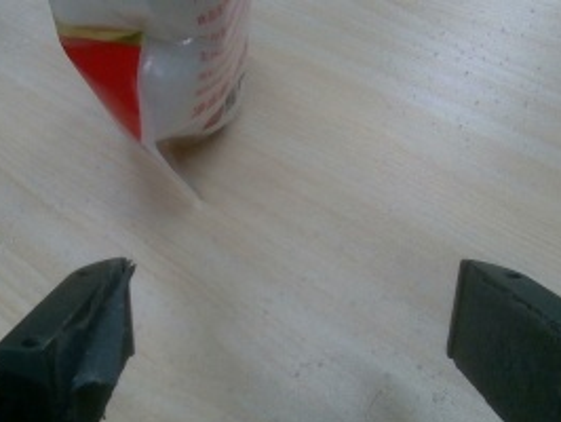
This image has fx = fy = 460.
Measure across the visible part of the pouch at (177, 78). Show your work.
True span ≈ 4.9 cm
Edge pixels: (83, 78), (243, 78)
Span in the image = 243 − 83 = 160 px
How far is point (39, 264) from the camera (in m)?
0.151
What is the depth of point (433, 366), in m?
0.132
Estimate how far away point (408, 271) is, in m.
0.147
